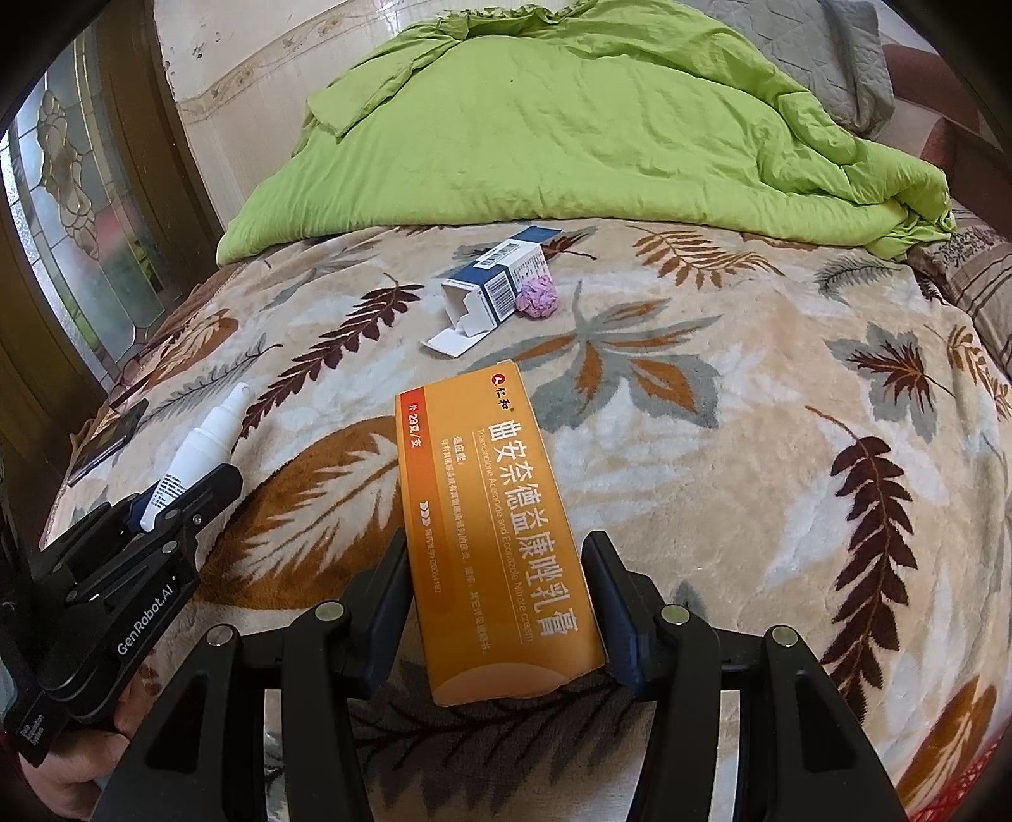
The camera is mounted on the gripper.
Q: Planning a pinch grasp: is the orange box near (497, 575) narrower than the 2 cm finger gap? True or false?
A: false
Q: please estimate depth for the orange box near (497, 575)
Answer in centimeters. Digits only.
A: 9.7
